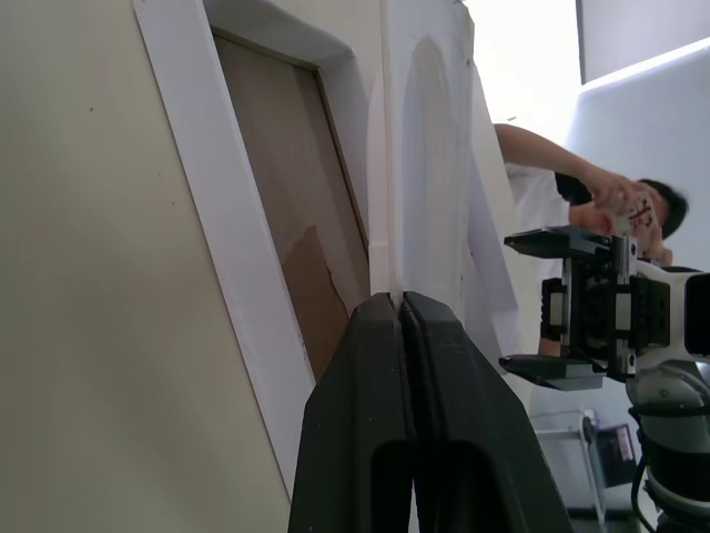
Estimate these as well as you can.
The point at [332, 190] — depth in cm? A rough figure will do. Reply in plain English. The point at [332, 190] has a depth from the camera of 22 centimeters.
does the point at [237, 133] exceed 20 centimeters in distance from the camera No.
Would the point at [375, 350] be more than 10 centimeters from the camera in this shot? No.
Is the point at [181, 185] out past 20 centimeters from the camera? No.
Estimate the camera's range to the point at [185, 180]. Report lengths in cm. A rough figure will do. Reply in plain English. The distance from the camera to the point at [185, 180] is 13 centimeters.
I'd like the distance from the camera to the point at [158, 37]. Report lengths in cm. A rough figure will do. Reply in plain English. Looking through the camera, the point at [158, 37] is about 12 centimeters away.
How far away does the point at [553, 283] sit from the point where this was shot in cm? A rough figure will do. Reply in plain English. The point at [553, 283] has a depth from the camera of 27 centimeters.
